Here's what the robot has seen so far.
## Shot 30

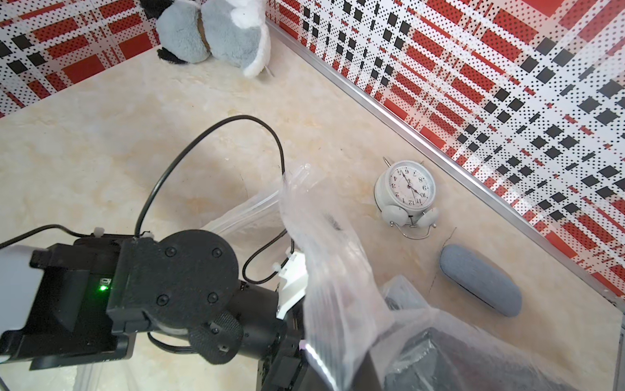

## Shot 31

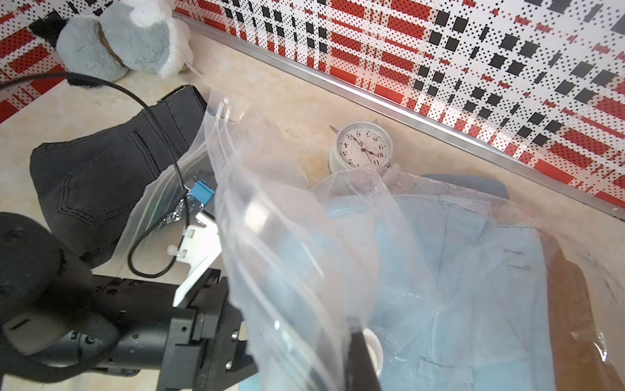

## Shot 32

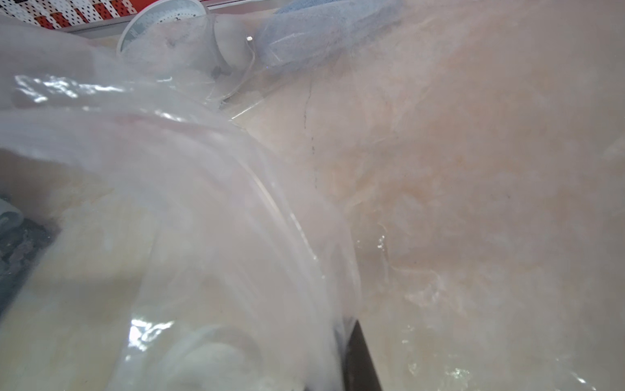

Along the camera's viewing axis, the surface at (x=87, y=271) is 29cm out.
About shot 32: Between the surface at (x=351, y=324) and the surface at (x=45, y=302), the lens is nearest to the surface at (x=351, y=324).
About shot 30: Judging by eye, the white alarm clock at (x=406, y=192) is 52cm from the camera.
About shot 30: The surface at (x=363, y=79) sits 67cm from the camera.
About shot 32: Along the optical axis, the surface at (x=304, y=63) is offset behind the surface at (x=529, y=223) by 11cm.
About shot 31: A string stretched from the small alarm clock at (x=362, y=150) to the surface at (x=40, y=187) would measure 52cm.
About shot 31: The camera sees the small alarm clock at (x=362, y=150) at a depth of 47cm.
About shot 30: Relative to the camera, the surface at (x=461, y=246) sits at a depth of 51cm.
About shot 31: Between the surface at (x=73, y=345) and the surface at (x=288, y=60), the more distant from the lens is the surface at (x=288, y=60).
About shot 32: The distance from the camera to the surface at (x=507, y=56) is 25cm.
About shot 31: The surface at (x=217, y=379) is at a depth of 22cm.
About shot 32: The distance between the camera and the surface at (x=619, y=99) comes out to 21cm.
